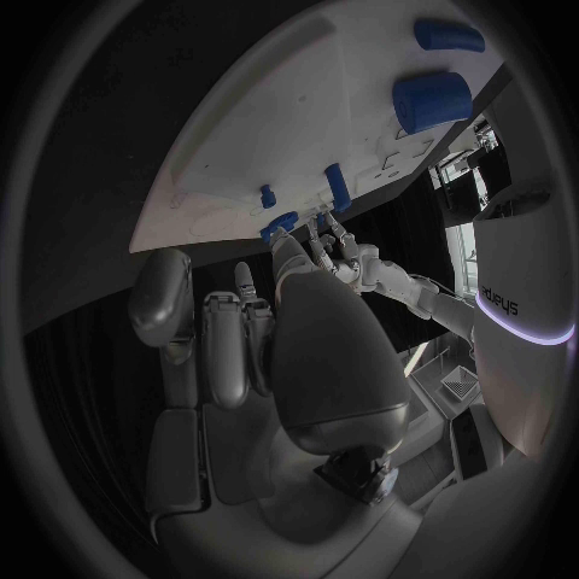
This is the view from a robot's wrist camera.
**Question:** What's the camera depth reading for the point at (428, 233)?
Options: 75.9 in | 42.4 in
**Answer:** 42.4 in

**Question:** If I'm looking through this camera, how far away is the point at (237, 130)?
Options: 2.6 in | 1.3 in
**Answer:** 2.6 in

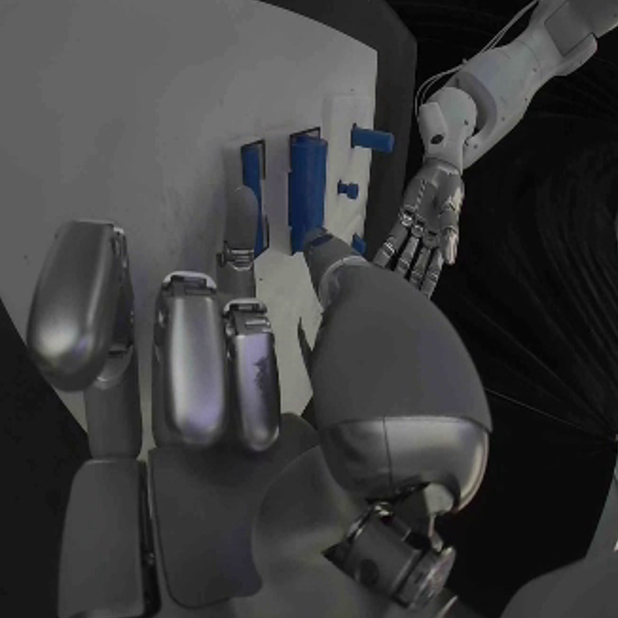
**Question:** What's the camera depth reading for the point at (163, 194)?
Options: 1.9 in | 3.7 in | 1.0 in
**Answer:** 3.7 in

**Question:** If I'm looking through this camera, how far away is the point at (109, 169)?
Options: 2.7 in | 4.1 in
**Answer:** 2.7 in

